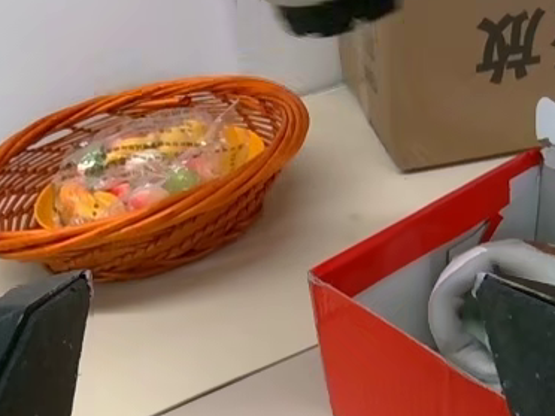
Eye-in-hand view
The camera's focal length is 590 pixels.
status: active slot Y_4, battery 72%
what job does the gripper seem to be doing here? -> it seems to be moving items into or out of the open red box.
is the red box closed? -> no, it's open
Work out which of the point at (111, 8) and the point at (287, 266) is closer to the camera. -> the point at (287, 266)
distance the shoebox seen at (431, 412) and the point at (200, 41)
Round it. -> 50 cm
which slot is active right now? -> the active slot is Y_4.
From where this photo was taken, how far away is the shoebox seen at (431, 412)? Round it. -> 20 cm
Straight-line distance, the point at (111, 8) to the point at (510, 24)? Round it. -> 36 cm
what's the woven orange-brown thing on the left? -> a wicker basket
